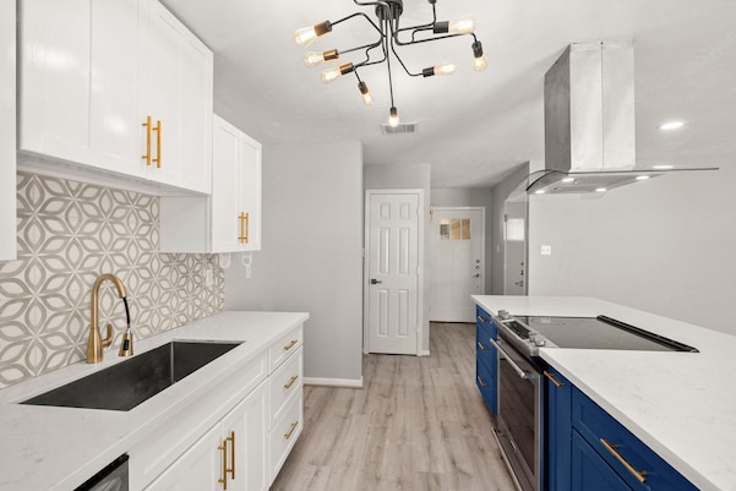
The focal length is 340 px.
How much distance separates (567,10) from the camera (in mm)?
1515

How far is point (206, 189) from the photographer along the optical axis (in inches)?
67.5

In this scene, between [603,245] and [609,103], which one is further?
[603,245]

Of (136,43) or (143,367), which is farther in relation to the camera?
(143,367)

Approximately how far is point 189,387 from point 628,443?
139cm

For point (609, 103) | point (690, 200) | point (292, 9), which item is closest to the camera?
point (292, 9)

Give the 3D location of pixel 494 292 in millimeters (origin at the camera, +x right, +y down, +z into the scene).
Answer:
(2193, 810, 5882)

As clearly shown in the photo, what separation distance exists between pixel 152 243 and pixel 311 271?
1808 millimetres

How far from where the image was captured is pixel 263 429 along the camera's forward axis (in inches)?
67.9

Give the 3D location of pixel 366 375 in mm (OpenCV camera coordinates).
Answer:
(-16, 1444, 3735)

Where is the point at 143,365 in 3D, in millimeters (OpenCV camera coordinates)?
(-1028, 550, 1521)

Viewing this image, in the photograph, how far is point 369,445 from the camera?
2.39 metres

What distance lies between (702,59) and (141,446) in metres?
3.18

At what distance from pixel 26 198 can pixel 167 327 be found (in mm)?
953

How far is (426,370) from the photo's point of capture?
12.7 ft

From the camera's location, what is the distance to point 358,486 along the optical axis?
197cm

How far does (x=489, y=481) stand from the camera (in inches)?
79.8

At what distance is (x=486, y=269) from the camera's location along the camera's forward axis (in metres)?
6.08

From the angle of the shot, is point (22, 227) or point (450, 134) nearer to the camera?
point (22, 227)

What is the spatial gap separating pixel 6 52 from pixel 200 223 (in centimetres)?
104

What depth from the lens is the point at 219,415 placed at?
4.33ft

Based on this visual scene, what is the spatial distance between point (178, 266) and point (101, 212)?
1.91 ft

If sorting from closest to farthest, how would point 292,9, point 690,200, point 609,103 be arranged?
point 292,9, point 609,103, point 690,200
